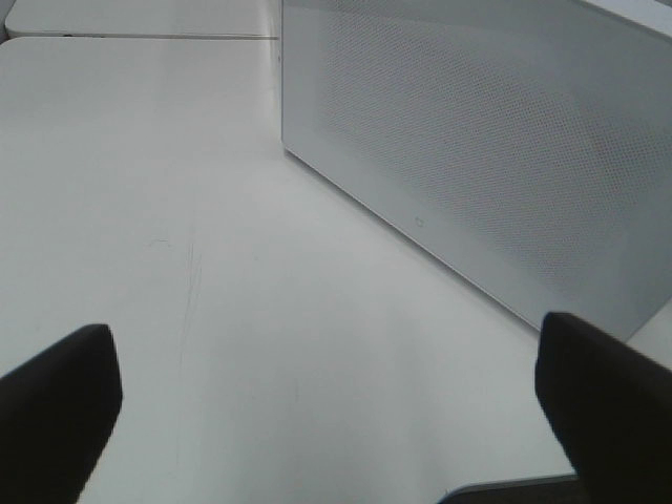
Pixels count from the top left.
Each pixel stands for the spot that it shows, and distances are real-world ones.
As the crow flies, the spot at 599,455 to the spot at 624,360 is 2 centimeters.
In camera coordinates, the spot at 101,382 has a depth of 11 centimeters.
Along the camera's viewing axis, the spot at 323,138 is 50 centimeters out.
